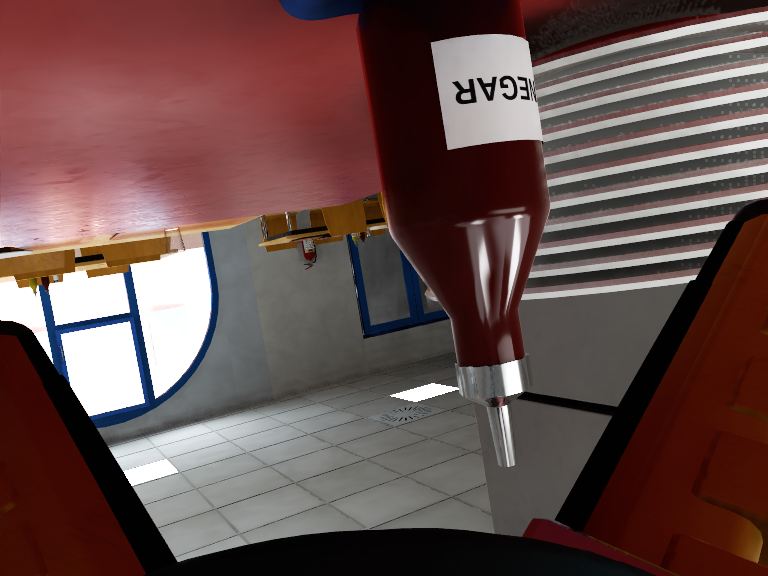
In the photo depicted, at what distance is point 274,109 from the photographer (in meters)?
0.407

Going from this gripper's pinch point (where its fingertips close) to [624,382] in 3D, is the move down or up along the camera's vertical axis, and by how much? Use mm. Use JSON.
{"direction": "down", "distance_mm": 95}

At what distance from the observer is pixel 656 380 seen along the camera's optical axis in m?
0.078

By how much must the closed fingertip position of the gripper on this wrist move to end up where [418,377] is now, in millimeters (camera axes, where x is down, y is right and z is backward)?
(1081, 421, -8044)

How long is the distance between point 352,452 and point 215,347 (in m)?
3.120

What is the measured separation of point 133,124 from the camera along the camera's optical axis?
0.387 meters

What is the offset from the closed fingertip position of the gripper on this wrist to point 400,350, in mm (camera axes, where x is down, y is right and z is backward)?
(849, 227, -9074)

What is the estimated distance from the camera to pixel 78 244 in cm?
258.3

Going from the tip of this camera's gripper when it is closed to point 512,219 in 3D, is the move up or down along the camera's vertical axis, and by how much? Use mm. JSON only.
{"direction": "up", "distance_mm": 28}

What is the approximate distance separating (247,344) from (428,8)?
26.922 ft

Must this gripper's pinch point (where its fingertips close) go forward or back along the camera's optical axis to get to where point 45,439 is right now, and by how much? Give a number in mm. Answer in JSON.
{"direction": "back", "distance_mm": 32}

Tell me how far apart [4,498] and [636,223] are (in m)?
0.285

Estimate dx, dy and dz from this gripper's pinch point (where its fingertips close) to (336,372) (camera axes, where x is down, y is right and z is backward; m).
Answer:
(1.092, -0.618, -8.613)

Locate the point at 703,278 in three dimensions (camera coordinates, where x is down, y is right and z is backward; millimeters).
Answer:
(-1, 44, -92)

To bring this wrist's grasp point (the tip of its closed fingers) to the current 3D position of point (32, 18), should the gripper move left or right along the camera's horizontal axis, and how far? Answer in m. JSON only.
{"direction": "left", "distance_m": 0.116}

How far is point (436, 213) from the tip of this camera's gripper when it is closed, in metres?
0.081

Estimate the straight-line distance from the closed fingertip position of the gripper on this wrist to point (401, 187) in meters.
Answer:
0.089

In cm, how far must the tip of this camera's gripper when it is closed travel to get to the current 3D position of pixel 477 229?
8.1

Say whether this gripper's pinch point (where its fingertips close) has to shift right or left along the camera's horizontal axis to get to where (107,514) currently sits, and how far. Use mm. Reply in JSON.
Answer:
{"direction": "left", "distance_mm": 30}

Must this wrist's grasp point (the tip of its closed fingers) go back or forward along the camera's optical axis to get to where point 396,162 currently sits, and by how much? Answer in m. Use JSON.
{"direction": "forward", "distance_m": 0.080}
